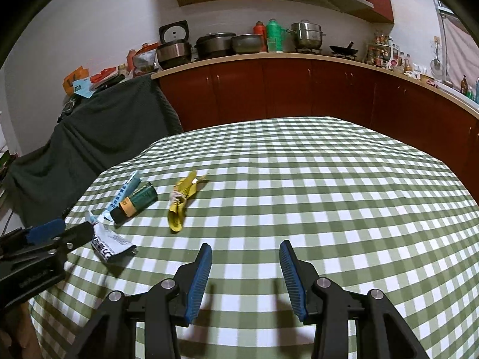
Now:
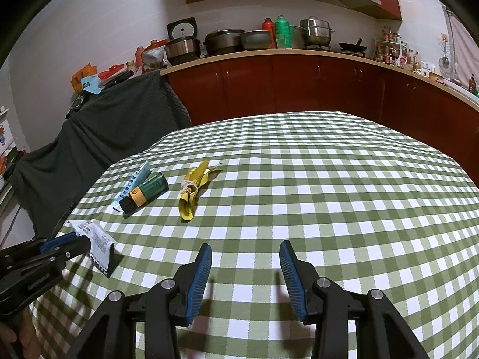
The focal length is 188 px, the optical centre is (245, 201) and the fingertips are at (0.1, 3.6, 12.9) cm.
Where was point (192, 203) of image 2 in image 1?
[181, 213]
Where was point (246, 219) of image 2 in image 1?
[234, 230]
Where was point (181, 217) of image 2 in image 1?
[171, 228]
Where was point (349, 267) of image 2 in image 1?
[334, 276]
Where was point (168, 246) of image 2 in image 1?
[159, 257]
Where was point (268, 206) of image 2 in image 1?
[255, 217]
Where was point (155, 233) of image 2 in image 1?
[145, 243]
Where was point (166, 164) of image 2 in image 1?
[155, 173]
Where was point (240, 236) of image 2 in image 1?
[228, 247]
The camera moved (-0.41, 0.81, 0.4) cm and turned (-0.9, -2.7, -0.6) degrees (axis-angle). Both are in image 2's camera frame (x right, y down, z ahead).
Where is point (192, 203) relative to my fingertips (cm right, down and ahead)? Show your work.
In image 1: (181, 213)
Lens distortion: small
Corrected for the turn = (181, 213) rotated by (0.9, 2.7, 0.6) degrees = (191, 209)
Shift in y = 209 - 203 = 6 px, too small to triangulate
Depth by eye ≈ 19.4 cm
Right of the camera ≈ -5.6 cm
Down from the camera ≈ 0.1 cm
From the fingertips = (right, down, depth) - fingertips = (-5.6, 0.1, 19.4) - (0.1, 3.6, 12.9) = (-5.7, -3.5, 6.5) cm
Between the fingers? no
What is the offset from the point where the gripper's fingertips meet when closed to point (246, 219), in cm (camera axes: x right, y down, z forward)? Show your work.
In image 1: (234, 230)
Lens distortion: small
Corrected for the turn = (234, 230) rotated by (0.9, 2.7, 0.6) degrees = (243, 227)
Shift in y = 227 - 219 = 8 px, too small to triangulate
Depth by eye ≈ 18.0 cm
Right of the camera = (x - centre x) × depth / focal length = (246 - 245) × 18.0 / 188 = 0.1 cm
Down from the camera = (y - centre y) × depth / focal length = (219 - 201) × 18.0 / 188 = 1.7 cm
From the fingertips = (right, down, depth) - fingertips = (0.1, 1.7, 18.0) - (0.1, 3.6, 12.9) = (0.0, -1.9, 5.1) cm
Between the fingers? no
